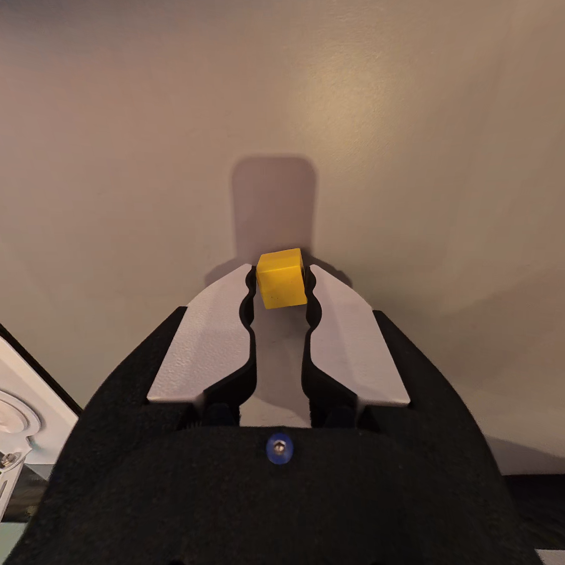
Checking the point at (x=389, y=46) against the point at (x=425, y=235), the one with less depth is the point at (x=389, y=46).
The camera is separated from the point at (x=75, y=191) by 0.145 metres.
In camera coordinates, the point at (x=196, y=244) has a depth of 0.155 metres.
